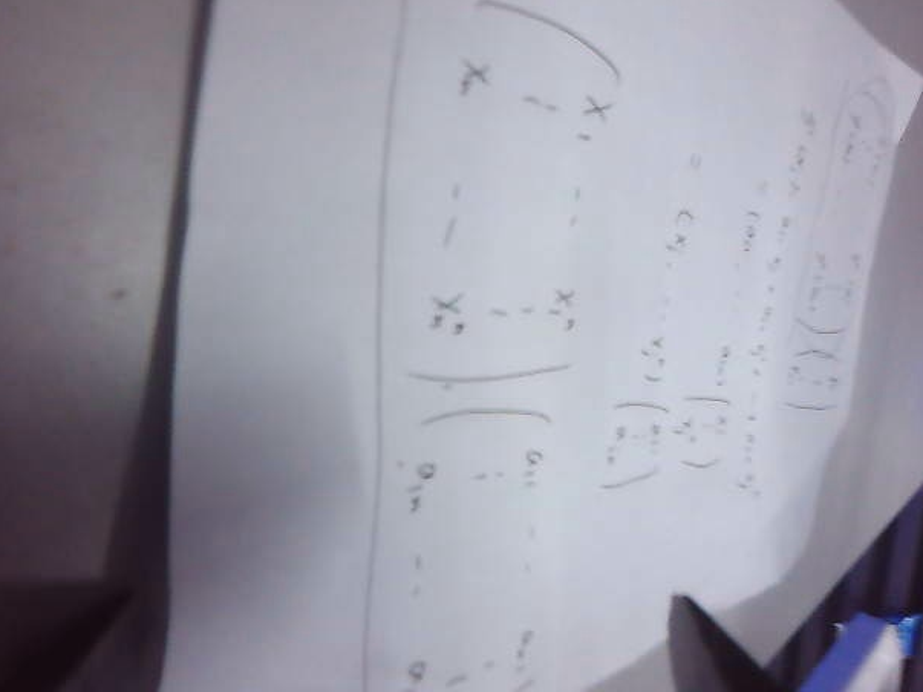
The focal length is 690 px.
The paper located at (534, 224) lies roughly 0.08 meters from the fingertips.
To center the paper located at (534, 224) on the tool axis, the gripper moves 0.02 meters to the right and 0.03 meters up.
